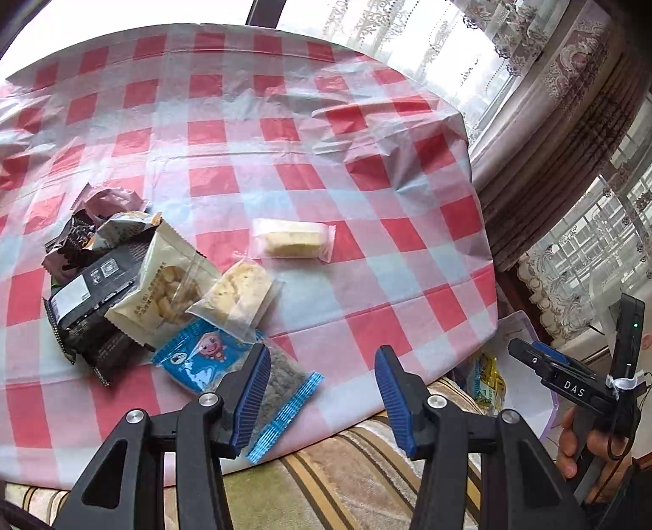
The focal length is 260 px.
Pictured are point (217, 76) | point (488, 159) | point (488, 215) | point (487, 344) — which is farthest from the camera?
point (488, 215)

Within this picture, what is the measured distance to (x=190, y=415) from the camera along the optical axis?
6.2cm

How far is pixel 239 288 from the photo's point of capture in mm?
185

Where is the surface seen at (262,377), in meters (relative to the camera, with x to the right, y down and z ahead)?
(-0.026, 0.047, 0.100)

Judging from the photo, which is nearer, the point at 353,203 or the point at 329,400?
the point at 329,400

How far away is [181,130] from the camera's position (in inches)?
11.66

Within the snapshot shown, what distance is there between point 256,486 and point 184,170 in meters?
0.317

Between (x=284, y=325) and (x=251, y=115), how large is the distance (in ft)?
1.086

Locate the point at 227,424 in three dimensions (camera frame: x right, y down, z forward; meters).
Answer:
(-0.030, 0.048, 0.065)

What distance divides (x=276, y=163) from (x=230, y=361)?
26.0 cm

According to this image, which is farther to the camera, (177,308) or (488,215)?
(488,215)

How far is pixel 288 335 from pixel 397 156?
30.4 centimetres

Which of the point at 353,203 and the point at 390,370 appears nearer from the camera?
the point at 390,370

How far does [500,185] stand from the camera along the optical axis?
922mm

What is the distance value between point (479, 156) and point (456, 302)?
971 millimetres

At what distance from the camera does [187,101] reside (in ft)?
1.015

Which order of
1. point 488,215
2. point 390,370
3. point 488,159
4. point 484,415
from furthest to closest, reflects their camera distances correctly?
point 488,215, point 488,159, point 390,370, point 484,415

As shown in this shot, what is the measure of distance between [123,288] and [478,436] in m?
0.210

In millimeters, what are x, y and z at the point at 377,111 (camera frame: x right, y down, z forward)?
(83, -251, 368)

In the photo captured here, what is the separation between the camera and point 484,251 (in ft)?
1.132

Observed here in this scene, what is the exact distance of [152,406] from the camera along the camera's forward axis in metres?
0.131

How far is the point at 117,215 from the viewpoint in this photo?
164 millimetres

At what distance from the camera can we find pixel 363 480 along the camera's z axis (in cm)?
11.4
